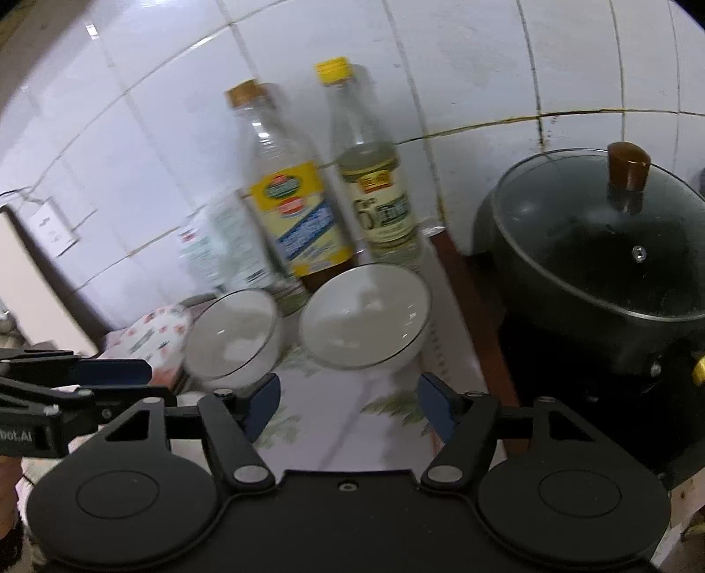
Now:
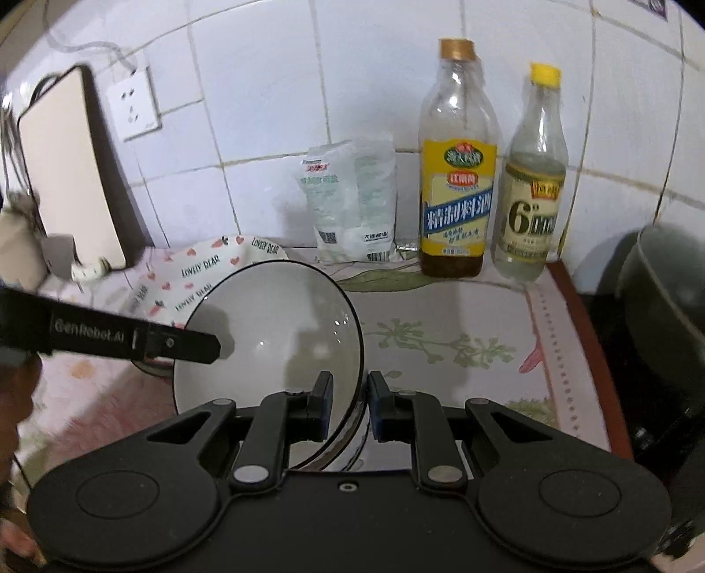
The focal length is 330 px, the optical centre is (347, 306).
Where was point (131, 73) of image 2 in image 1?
[40, 205]
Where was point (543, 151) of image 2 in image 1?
[360, 143]
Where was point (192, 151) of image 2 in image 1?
[107, 250]
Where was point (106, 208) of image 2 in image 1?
[67, 311]
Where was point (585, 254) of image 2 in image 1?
[475, 209]
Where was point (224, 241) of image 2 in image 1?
[150, 316]
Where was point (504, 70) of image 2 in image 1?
[303, 82]
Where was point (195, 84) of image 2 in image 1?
[85, 199]
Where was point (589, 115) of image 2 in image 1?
[409, 79]
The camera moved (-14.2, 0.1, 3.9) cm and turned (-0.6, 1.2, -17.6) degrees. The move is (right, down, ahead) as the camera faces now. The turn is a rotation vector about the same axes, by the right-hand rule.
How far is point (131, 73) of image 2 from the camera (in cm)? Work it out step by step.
In image 1: (40, 205)
Lens distortion: too large to triangulate
Depth ≈ 28.8 cm
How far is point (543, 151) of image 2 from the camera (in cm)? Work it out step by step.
In image 1: (360, 143)
Lens distortion: too large to triangulate
Depth ≈ 25.8 cm
